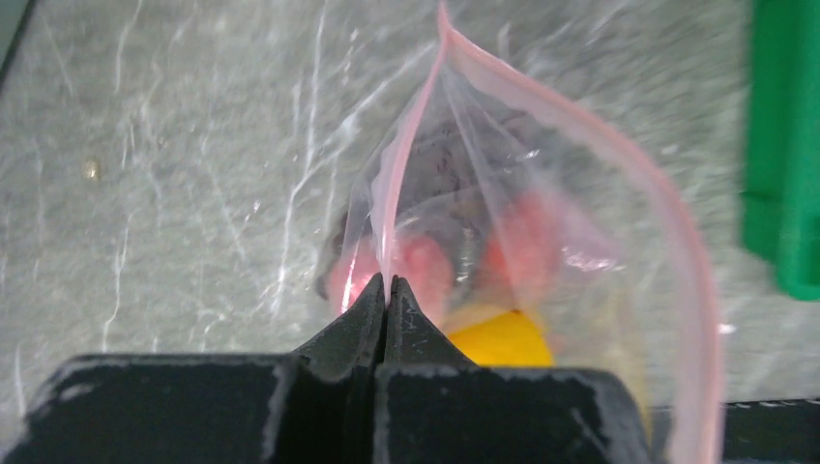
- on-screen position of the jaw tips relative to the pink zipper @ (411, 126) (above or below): below
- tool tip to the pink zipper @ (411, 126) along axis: 0.165 m
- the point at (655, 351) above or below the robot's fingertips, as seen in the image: below
